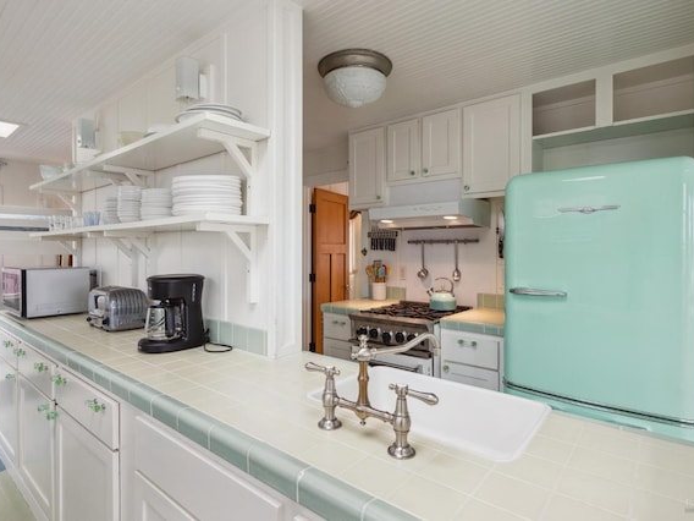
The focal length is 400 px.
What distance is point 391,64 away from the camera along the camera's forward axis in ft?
7.22

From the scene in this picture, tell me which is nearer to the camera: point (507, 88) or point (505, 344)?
point (505, 344)

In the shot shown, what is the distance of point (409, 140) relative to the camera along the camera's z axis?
307cm

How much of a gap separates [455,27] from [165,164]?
5.29ft

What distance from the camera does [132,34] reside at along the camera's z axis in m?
1.85

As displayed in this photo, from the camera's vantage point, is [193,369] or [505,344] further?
[505,344]

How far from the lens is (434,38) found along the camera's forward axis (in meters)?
1.96

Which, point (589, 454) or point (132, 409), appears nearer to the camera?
point (589, 454)

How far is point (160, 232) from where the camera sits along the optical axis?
7.41ft

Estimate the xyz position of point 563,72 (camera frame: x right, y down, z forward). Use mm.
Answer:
(1265, -1096, 2373)

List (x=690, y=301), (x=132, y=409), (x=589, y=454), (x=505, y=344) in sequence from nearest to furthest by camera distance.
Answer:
(x=589, y=454) < (x=132, y=409) < (x=690, y=301) < (x=505, y=344)

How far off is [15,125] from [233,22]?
2.67 m

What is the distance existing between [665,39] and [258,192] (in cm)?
212

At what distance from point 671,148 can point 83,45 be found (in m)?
3.20

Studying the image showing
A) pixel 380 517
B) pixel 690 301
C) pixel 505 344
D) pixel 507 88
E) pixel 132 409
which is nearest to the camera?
pixel 380 517

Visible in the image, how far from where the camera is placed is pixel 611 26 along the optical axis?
1.88m

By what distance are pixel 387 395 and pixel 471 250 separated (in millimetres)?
1998

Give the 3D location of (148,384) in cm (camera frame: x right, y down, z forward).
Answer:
(-64, 40, 128)

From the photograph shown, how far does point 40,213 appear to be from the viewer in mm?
3238

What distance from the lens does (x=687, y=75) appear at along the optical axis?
231 cm

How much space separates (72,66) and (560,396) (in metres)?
3.01

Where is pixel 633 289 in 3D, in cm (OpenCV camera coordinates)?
(115, 12, 164)

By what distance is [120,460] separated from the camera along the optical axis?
1310mm
